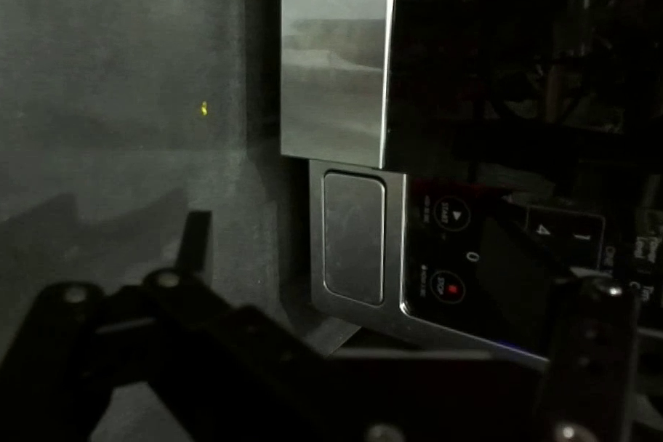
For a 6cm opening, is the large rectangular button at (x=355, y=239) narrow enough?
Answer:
yes
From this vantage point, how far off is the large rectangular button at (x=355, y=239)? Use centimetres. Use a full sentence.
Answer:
The distance between the lens and the large rectangular button at (x=355, y=239) is 26.7cm.
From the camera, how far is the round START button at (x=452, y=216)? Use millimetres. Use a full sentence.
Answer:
From the viewpoint of this photo, the round START button at (x=452, y=216) is 237mm away.
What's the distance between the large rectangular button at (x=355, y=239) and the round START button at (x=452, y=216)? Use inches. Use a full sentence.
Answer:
The real-world distance between the large rectangular button at (x=355, y=239) and the round START button at (x=452, y=216) is approximately 2.0in.
